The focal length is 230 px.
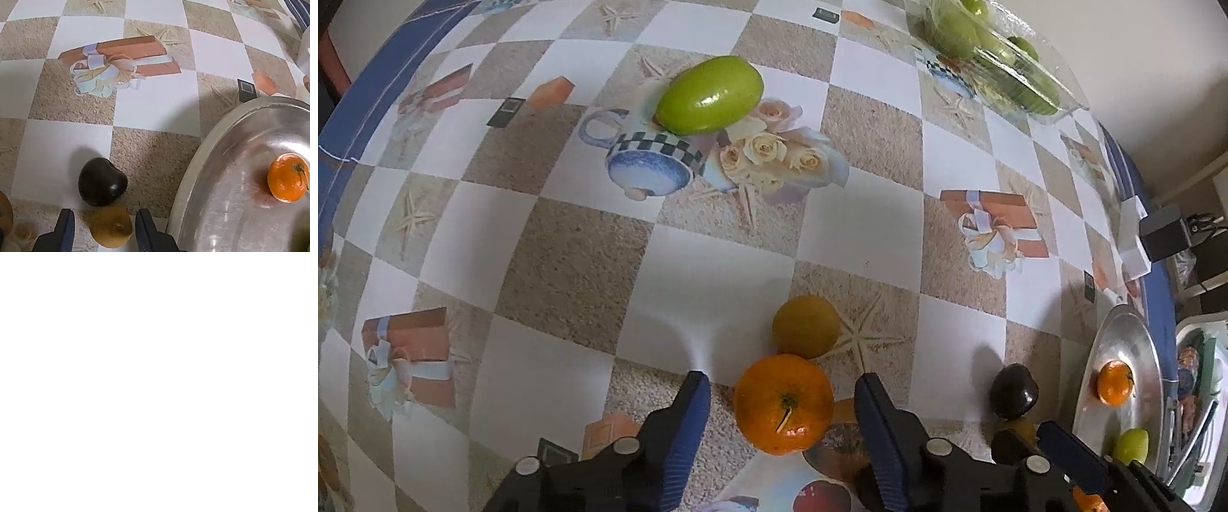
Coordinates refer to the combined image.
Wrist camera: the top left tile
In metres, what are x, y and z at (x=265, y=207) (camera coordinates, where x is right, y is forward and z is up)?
(0.091, 0.156, -0.059)

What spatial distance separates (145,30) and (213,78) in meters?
0.08

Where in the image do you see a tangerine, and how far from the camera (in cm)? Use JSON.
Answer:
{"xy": [288, 177], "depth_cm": 14.1}

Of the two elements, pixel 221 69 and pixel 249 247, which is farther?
pixel 221 69

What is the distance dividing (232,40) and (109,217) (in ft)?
0.72

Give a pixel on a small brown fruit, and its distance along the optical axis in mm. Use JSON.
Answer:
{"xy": [112, 227], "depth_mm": 115}

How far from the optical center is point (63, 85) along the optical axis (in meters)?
0.17

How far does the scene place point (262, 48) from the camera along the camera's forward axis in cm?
23.9

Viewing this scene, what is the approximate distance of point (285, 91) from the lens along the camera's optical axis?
0.22 metres

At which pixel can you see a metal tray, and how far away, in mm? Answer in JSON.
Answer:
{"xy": [214, 133], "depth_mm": 137}

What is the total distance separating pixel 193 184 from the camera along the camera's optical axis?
0.12 meters

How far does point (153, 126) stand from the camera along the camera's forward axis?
0.17 metres

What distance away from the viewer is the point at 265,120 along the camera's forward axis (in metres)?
0.16

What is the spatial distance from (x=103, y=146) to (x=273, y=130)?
0.14 m

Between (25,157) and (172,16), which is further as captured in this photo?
(172,16)

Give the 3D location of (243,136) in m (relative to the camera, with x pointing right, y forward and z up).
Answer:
(0.067, 0.160, -0.006)

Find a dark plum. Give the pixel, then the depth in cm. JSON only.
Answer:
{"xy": [102, 181], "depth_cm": 12.2}

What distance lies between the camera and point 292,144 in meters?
0.18

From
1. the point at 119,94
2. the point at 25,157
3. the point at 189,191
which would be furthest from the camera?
the point at 119,94

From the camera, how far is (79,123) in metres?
0.16

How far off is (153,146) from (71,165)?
5.9cm
